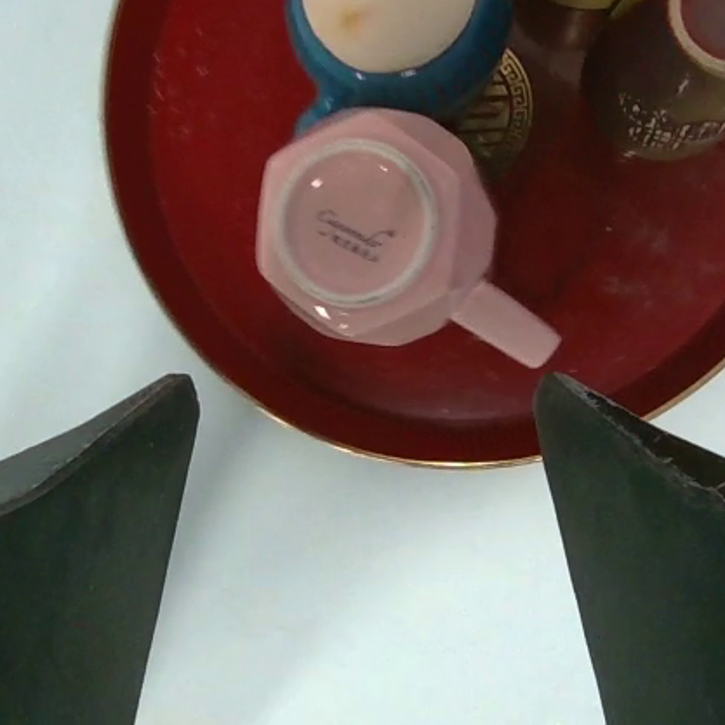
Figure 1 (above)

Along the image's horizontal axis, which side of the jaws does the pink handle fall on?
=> right
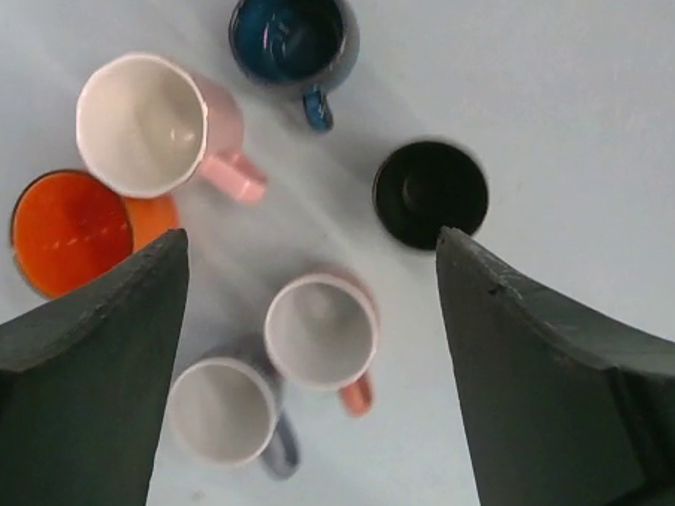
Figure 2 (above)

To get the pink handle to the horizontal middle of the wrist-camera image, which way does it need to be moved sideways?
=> right
